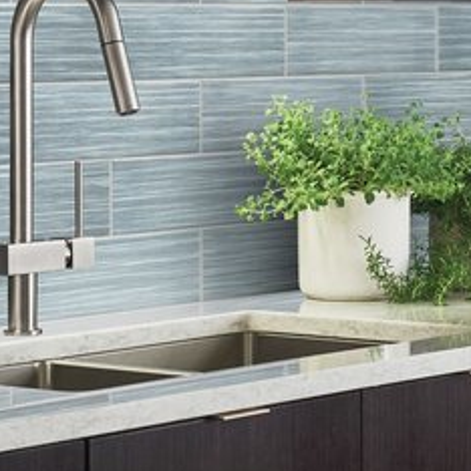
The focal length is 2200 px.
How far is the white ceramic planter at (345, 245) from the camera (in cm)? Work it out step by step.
Edges: (297, 247), (410, 247)
Actual span ~ 17.2 cm
Span in the image = 410 - 297 = 113 px
Depth = focal length * actual span / span in the image = 2200 * 17.2 / 113 = 334.9 cm
